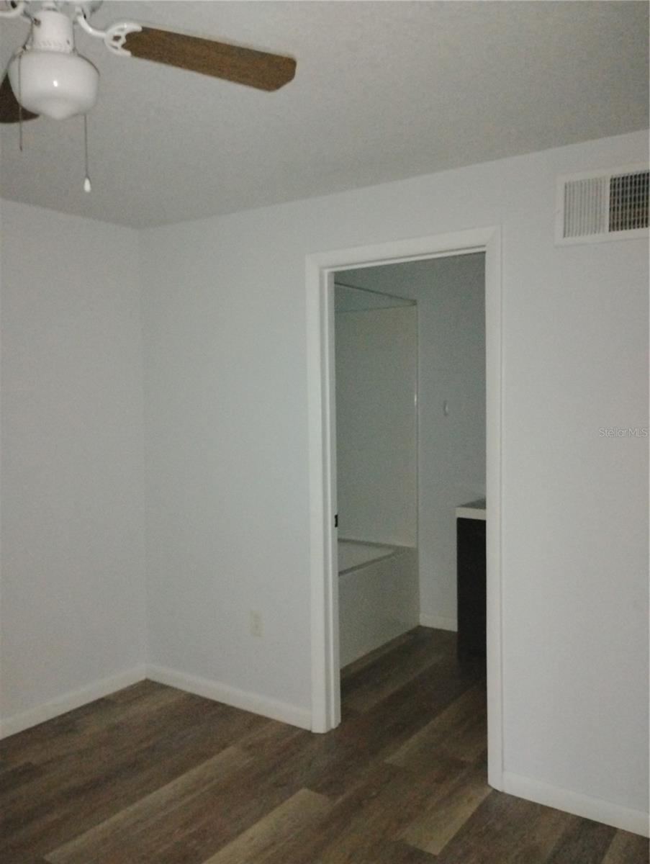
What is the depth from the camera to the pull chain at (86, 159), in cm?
143.0
